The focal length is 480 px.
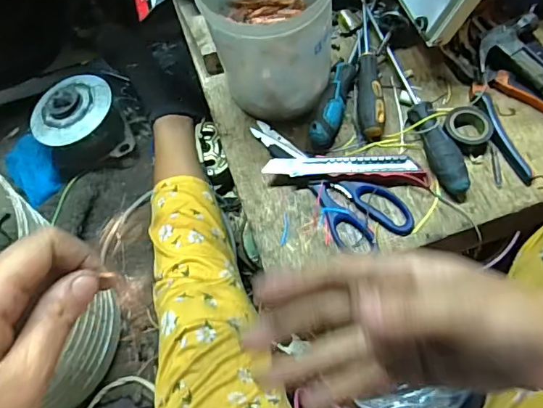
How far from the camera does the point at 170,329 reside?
0.57 meters

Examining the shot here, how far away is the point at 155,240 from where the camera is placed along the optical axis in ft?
2.27

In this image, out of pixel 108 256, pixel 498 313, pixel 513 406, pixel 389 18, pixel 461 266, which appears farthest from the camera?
pixel 108 256

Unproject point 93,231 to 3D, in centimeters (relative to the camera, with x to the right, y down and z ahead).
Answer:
(-32.5, 4.5, 89.9)

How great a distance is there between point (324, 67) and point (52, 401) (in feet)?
1.77

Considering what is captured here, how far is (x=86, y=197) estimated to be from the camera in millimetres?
906

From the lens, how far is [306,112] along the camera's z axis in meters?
0.57

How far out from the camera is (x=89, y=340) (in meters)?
0.66

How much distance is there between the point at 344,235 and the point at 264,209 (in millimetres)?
92

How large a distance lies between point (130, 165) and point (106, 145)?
0.198 feet

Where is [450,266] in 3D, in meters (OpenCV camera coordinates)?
(0.092, 0.031, 0.251)

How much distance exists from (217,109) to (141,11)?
0.22 meters

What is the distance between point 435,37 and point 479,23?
125 mm

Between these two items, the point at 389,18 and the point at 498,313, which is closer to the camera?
the point at 498,313

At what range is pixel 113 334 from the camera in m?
0.75

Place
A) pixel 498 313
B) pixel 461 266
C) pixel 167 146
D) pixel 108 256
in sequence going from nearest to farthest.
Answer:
pixel 498 313 < pixel 461 266 < pixel 167 146 < pixel 108 256

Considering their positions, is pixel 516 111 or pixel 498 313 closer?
pixel 498 313

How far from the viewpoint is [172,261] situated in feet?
2.12

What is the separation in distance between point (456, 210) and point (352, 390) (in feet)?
1.00

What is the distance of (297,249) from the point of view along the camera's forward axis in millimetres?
519

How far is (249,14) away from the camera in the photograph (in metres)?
0.53

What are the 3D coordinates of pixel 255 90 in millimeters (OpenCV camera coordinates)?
(-17, -130, 530)

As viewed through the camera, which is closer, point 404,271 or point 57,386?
point 404,271
